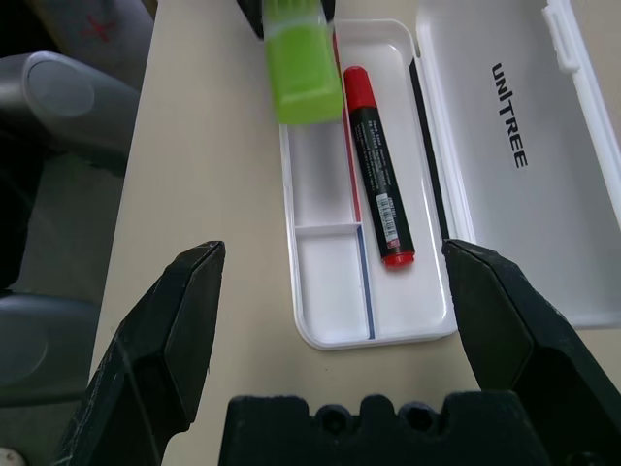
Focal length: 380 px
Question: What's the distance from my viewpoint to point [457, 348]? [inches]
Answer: 8.0

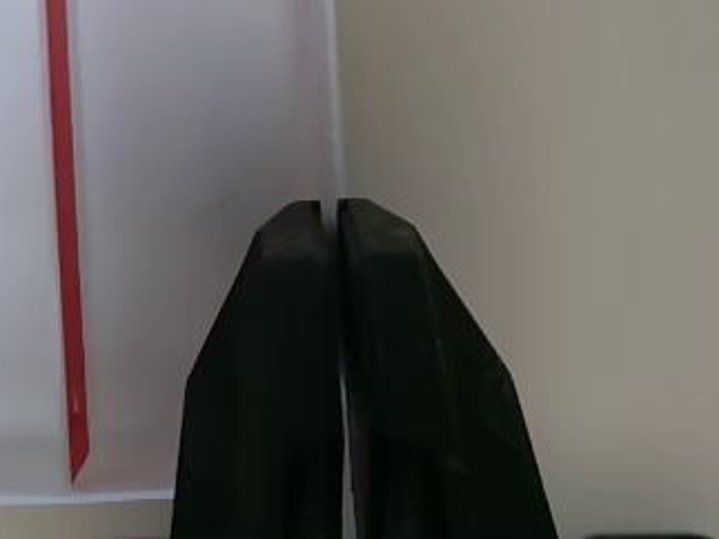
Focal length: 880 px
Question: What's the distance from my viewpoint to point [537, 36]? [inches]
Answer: 5.4

